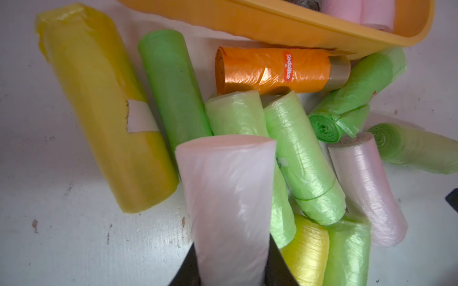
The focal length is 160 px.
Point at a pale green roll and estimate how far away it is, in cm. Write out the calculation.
Location: (306, 168)
Endpoints: (274, 101), (332, 223)
Apparent size = sqrt((332 - 274)^2 + (223 - 101)^2) = 135 px
True size ≈ 13.6 cm
Distance = focal length * true size / apparent size = 160 * 13.6 / 135 = 16.1 cm
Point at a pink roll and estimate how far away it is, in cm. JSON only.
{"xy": [355, 156], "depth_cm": 18.7}
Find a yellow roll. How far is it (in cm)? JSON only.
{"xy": [81, 47], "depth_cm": 10.7}
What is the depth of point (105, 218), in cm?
14.9
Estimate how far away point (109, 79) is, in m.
0.113
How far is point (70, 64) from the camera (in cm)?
10.8
